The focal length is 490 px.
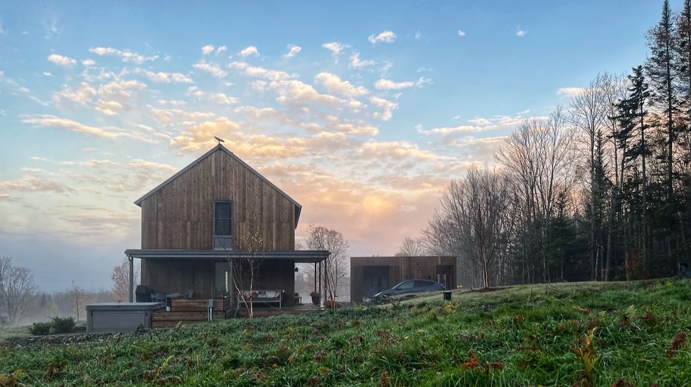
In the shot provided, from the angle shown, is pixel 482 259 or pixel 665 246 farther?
pixel 665 246

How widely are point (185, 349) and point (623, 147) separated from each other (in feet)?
99.7

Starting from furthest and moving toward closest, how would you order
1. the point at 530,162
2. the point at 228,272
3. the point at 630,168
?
the point at 530,162 → the point at 630,168 → the point at 228,272

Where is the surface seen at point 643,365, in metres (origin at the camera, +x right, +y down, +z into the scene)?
(2.23, 1.29, 3.67)

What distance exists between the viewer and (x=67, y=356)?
850 centimetres

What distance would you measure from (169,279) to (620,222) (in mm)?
25524

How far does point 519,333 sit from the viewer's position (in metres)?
5.09

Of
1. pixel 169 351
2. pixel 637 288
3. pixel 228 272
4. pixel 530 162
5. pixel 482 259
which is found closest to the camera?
pixel 169 351

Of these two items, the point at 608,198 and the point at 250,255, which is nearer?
the point at 250,255

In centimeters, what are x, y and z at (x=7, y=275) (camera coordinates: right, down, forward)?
(-3705, 896, 5375)

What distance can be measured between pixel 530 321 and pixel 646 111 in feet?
94.5

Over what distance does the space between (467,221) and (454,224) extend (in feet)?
38.2

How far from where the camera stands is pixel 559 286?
14.1m

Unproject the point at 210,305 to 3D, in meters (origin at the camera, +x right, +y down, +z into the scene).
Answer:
(-4.29, 3.55, 15.60)

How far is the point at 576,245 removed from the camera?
3058 cm

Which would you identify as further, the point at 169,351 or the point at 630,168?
the point at 630,168

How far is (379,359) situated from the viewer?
4.75 metres

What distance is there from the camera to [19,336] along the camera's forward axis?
48.2 ft

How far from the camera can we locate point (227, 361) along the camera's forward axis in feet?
19.5

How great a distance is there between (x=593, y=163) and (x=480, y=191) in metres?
10.5

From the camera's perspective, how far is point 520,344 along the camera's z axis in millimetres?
4660

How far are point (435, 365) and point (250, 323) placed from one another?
747 cm

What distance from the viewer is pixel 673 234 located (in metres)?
24.6
